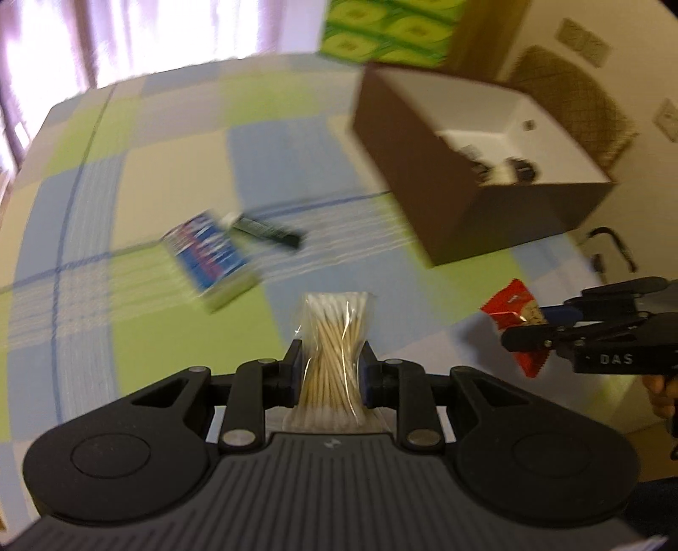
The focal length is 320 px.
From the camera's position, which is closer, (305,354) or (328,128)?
(305,354)

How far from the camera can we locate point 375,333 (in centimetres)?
27.1

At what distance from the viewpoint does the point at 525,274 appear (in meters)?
0.342

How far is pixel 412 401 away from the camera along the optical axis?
77 millimetres

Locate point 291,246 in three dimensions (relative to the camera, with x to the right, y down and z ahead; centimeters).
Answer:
(-4.3, -2.7, 30.4)

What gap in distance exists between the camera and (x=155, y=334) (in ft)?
0.765

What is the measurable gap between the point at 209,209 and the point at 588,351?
34.9 cm

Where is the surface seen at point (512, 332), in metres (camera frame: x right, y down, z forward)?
(0.130, 0.043, 0.205)

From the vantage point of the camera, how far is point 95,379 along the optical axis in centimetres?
19.8

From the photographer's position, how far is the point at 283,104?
0.440m

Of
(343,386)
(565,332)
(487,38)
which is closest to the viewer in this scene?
(343,386)

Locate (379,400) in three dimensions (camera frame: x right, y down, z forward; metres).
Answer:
(0.015, 0.044, 0.102)

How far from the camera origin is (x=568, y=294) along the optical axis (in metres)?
0.341

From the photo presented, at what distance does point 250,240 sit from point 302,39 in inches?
52.02

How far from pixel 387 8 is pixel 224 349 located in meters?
0.636

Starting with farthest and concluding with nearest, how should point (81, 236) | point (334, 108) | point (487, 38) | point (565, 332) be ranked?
point (487, 38) → point (334, 108) → point (81, 236) → point (565, 332)

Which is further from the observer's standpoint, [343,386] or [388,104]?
[388,104]

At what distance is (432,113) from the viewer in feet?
1.432

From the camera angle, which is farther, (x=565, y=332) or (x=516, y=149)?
(x=516, y=149)

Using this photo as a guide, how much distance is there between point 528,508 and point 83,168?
497mm

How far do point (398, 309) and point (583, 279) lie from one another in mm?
316

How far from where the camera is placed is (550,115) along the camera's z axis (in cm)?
41.0
